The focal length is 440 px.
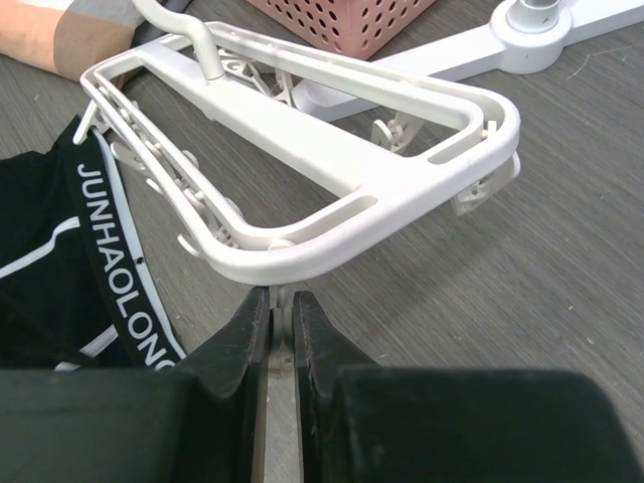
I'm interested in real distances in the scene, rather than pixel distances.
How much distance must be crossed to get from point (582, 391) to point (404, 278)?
26.6 cm

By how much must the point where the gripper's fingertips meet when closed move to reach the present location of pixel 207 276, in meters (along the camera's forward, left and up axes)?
(0.166, 0.070, -0.006)

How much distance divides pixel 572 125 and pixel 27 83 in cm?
49.1

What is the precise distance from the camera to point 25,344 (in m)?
0.180

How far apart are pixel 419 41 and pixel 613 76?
147 millimetres

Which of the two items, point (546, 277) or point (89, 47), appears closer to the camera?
point (546, 277)

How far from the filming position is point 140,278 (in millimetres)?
317

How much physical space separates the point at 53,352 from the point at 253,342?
15.6 cm

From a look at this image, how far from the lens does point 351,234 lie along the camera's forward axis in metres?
0.131

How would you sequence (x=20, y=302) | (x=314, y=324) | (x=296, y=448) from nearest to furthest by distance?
(x=314, y=324) < (x=296, y=448) < (x=20, y=302)

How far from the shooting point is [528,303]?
28.3cm

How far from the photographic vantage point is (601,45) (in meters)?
0.352

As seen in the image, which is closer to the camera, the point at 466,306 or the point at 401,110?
the point at 401,110

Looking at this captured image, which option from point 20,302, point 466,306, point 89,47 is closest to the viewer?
point 466,306

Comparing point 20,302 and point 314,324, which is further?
point 20,302

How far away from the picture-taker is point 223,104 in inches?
9.03

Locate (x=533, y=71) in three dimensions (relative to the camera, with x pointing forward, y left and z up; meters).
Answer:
(0.348, -0.163, 0.131)

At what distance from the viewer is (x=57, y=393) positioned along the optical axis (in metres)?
0.032

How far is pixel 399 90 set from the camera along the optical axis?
0.668 feet

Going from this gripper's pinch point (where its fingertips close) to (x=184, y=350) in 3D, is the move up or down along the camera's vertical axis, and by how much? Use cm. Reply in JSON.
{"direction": "down", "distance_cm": 5.6}

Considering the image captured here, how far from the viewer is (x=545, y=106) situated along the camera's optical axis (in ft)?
1.106

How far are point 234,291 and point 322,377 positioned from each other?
0.793 ft

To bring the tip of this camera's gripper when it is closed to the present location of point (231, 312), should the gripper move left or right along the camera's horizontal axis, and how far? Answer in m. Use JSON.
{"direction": "left", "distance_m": 0.049}

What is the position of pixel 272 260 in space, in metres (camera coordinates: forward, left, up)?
(0.120, 0.014, -0.005)

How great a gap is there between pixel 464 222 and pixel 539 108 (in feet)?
0.367

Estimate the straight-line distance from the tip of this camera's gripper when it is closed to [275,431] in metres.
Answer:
0.156

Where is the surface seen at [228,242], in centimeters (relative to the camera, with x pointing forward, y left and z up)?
(14.0, 3.0, 0.0)
